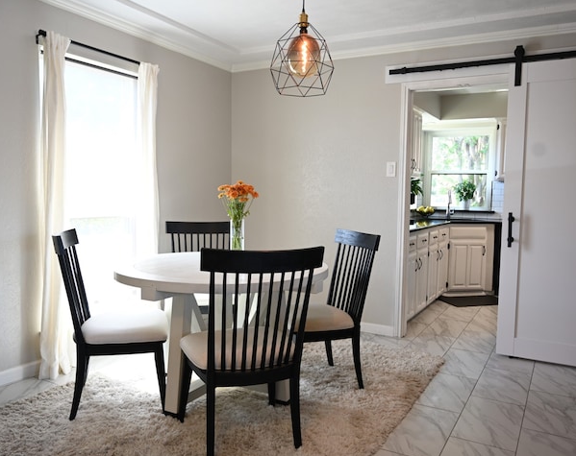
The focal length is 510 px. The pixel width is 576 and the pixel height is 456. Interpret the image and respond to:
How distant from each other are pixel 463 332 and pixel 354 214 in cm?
138

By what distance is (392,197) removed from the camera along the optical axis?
4190 mm

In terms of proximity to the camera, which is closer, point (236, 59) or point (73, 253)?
point (73, 253)

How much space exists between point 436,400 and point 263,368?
1.23 m

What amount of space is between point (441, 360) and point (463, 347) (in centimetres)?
47

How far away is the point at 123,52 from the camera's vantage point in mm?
3693

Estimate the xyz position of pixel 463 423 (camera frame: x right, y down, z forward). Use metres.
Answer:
(0.91, 1.02, 2.63)

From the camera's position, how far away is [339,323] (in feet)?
9.54

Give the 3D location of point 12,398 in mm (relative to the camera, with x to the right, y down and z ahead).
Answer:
(-1544, 958, 2833)

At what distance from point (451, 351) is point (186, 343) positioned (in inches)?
88.4

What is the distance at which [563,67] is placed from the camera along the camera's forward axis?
3438 millimetres

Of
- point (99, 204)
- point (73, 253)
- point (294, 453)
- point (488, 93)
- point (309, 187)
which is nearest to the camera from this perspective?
point (294, 453)

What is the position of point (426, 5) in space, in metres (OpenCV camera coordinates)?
(0.91, -1.46, 3.31)

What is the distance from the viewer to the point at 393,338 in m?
4.18

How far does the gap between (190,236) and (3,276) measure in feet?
4.84

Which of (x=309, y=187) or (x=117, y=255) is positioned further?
(x=309, y=187)

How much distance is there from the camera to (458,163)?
266 inches

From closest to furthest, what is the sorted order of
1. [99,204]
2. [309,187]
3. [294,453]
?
[294,453] < [99,204] < [309,187]

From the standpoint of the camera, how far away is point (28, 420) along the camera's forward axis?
2559 mm

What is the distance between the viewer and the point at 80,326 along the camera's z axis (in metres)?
2.59

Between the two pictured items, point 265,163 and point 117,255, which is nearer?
point 117,255

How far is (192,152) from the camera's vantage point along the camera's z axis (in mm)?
4453

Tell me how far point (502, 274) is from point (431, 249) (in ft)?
4.66
